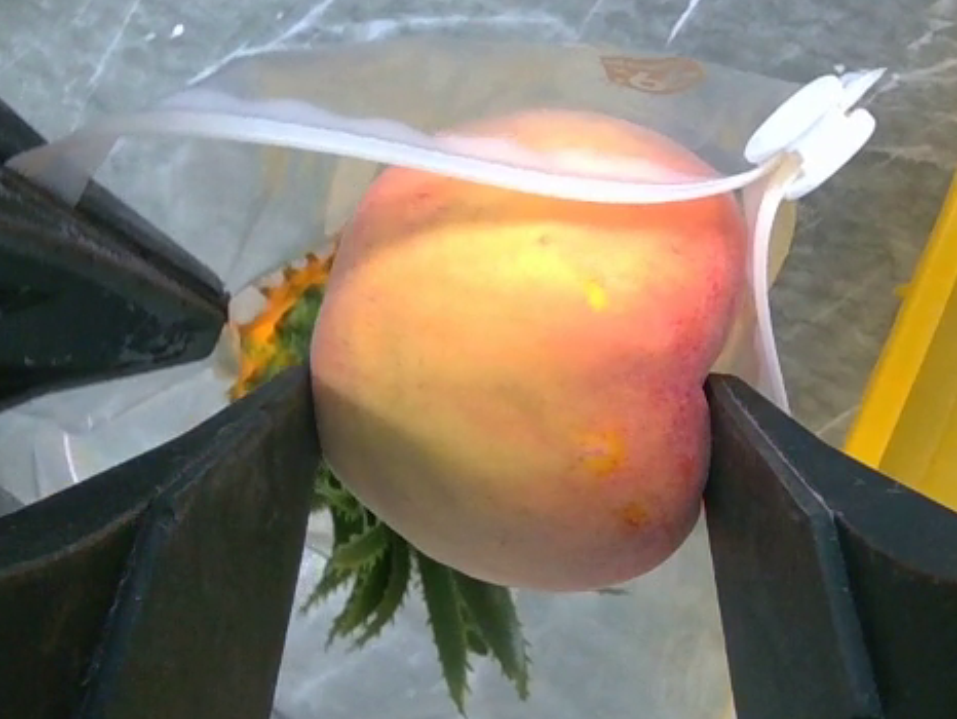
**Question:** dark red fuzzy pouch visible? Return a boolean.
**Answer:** false

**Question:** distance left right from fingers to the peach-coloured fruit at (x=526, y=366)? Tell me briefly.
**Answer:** From here, 0.3 cm right.

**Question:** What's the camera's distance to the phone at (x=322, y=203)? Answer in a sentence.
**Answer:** This image doesn't seem to have a phone in it.

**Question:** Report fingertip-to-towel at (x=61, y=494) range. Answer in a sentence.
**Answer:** I can't spot any towel.

